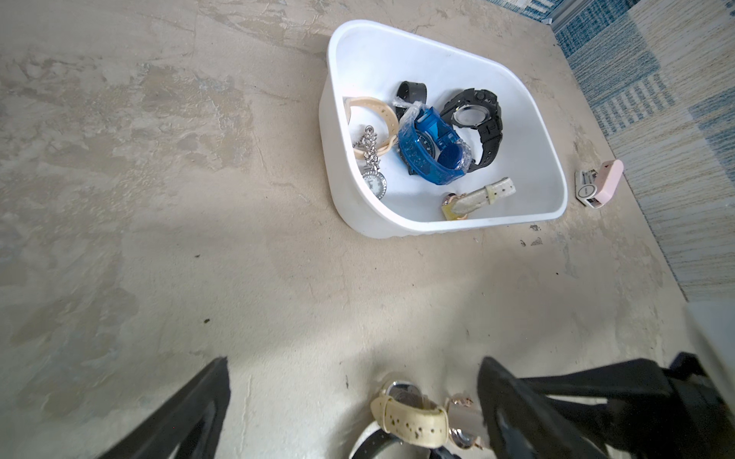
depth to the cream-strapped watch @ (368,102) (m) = 0.238
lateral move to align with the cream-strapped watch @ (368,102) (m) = 0.013 right
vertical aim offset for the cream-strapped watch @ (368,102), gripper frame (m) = 0.073 up
